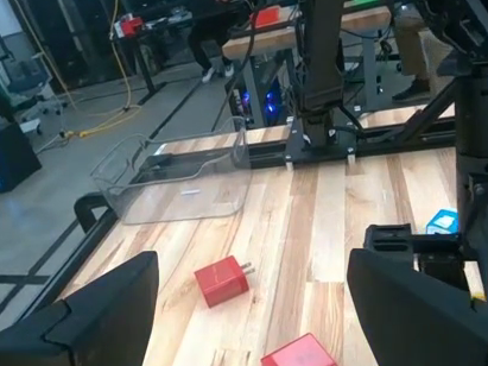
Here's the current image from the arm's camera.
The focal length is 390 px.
### Along the direction of approach, how far does the red block located at x=222, y=279 lie ahead of the tips?
[A] 7.1 centimeters
[B] 64.3 centimeters
[C] 30.8 centimeters
[D] 14.8 centimeters
[C]

### In this picture, the red block located at x=222, y=279 is left of the gripper or right?
[A] right
[B] left
[B]

### How big a vertical shift, in the end effector's frame, aims the gripper at the red block located at x=222, y=279?
[A] 19.4 centimeters up
[B] 19.4 centimeters down
[B]

